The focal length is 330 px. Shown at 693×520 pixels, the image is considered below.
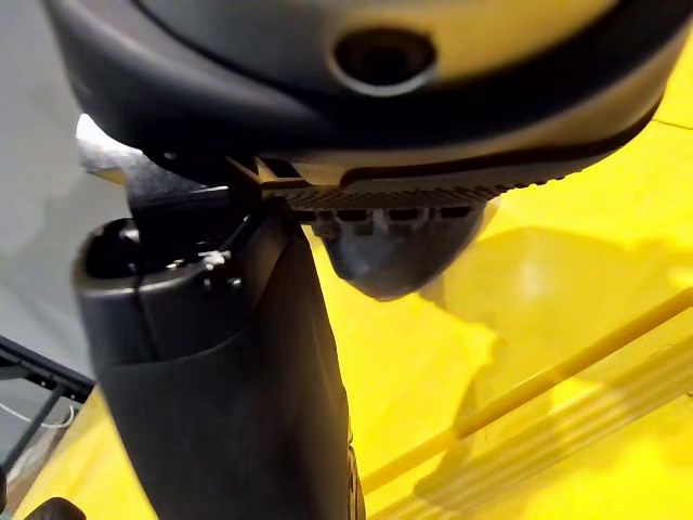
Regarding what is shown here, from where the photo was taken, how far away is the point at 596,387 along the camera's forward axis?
0.114 m

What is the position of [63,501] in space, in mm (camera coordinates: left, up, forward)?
(174, -140, 190)

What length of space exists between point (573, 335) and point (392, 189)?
0.101 metres

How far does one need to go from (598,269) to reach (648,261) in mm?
16

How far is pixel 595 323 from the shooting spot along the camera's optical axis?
0.123 m

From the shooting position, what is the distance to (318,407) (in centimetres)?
7.2

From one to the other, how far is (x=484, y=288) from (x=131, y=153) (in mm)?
145

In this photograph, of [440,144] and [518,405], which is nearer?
[440,144]

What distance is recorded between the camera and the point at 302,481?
0.211ft

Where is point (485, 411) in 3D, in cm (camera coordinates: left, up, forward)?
(-5.2, -5.7, 12.9)

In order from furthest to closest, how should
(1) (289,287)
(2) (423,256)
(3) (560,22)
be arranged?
(2) (423,256)
(1) (289,287)
(3) (560,22)

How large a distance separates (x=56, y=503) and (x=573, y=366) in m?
0.283

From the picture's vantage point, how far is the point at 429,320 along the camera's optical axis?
0.544 ft

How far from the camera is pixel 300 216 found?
0.290 feet

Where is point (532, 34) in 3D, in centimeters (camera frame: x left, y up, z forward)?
(-2.5, 3.2, 4.5)

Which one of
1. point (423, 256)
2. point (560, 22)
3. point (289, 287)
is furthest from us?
point (423, 256)

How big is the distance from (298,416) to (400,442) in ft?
0.320

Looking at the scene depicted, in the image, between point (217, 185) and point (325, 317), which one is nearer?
point (217, 185)

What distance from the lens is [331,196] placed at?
0.077 metres

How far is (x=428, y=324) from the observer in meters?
0.165

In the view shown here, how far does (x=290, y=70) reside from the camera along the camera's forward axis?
0.156ft

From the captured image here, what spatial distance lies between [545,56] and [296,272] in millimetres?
56

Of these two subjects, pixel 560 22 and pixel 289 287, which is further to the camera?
pixel 289 287
